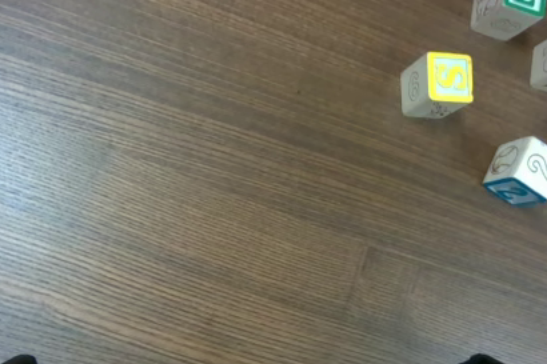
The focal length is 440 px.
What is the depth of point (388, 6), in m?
0.28
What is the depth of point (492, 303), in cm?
28.2
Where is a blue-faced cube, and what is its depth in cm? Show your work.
Location: (526, 168)
Edge pixels: (509, 203), (541, 140)
Size in pixels = √((541 − 509)² + (203 − 140)²) = 71 px
Actual size ≈ 4.3 cm
Distance = focal length × actual size / size in pixels = 440 × 4.3 / 71 = 26.6 cm
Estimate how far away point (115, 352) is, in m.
0.24
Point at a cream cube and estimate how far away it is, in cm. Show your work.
Location: (436, 82)
Edge pixels: (400, 85), (471, 85)
Size in pixels = 471 − 400 = 71 px
Actual size ≈ 4.1 cm
Distance = focal length × actual size / size in pixels = 440 × 4.1 / 71 = 25.4 cm
